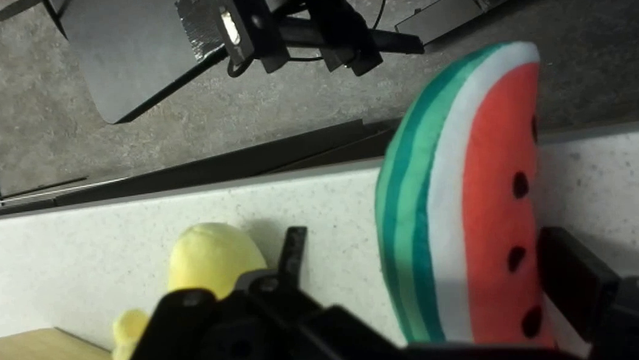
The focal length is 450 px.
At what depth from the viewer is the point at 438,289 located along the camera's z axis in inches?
4.93

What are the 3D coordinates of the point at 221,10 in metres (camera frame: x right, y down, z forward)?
(-0.047, -0.082, 0.220)

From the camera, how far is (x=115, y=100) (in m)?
0.357

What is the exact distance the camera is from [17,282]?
0.428 meters

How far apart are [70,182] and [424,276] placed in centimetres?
233.6

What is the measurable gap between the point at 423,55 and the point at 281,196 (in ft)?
2.940

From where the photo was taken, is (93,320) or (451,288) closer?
(451,288)

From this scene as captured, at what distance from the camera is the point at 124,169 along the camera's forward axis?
73.39 inches

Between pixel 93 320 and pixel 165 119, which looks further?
pixel 165 119

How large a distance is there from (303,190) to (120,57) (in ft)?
0.700

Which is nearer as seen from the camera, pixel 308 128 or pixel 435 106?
pixel 435 106

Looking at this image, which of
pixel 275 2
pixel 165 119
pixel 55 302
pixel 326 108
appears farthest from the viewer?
pixel 165 119

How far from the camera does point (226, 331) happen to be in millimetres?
111

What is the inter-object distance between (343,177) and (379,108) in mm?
957

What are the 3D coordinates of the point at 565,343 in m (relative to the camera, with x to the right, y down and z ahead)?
(0.088, 0.059, 0.157)

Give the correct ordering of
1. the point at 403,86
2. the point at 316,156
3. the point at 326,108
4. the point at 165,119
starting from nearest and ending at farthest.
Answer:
1. the point at 316,156
2. the point at 403,86
3. the point at 326,108
4. the point at 165,119

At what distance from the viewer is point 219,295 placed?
7.87 inches

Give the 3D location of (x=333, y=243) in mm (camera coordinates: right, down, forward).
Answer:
(7, 30, 210)

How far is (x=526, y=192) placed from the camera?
13.1cm

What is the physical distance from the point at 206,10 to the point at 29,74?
2279 millimetres

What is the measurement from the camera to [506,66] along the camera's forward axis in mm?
133

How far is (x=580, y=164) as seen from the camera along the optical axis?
14.6cm

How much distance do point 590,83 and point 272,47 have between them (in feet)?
2.705
